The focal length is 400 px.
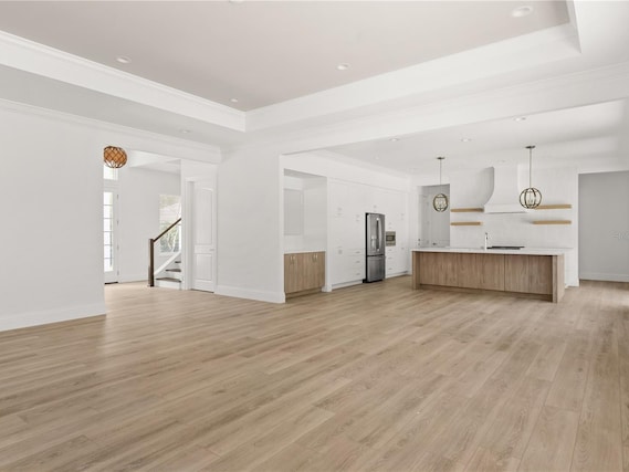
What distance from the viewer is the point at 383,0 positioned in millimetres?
3228

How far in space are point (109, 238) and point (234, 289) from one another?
13.5 ft

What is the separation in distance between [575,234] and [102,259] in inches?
376

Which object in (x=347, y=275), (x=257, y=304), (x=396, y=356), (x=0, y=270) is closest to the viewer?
(x=396, y=356)

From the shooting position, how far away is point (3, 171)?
4.67m

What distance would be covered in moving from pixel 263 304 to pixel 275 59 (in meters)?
3.76

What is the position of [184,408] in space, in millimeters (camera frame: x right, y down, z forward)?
(-858, 1132, 2598)

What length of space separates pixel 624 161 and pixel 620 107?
4.37m

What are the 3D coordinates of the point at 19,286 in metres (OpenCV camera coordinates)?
(-3.63, 0.62, 4.78)

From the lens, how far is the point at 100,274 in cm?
563

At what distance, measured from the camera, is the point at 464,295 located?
24.8ft

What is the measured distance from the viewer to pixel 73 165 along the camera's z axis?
5.33 metres

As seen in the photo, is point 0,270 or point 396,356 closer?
point 396,356

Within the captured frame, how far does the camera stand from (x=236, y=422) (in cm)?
241

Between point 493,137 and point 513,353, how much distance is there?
4.11m

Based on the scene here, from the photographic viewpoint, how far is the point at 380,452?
211cm

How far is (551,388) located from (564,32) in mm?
3026

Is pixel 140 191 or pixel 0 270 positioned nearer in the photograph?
pixel 0 270

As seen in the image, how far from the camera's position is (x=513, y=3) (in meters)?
3.29

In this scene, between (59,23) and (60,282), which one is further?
(60,282)

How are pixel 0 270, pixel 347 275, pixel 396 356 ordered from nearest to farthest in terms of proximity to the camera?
pixel 396 356
pixel 0 270
pixel 347 275

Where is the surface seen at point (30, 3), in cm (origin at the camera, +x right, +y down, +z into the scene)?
(-231, -188, 316)

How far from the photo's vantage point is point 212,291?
305 inches
